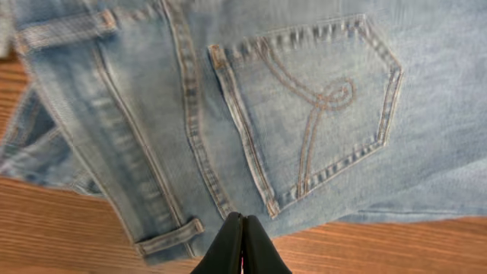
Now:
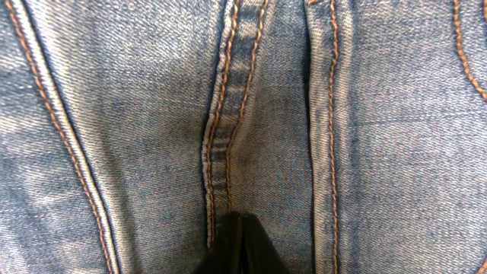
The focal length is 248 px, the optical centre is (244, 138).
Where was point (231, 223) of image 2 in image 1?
on the gripper
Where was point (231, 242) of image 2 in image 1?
on the gripper
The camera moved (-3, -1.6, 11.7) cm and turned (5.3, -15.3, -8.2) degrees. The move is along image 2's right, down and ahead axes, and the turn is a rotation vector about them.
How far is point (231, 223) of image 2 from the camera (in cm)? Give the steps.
In image 1: it moves with the camera, so can't triangulate
Estimated depth: about 8.2 cm
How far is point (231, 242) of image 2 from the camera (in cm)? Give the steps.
In image 1: it moves with the camera, so can't triangulate
Estimated depth: about 7.0 cm
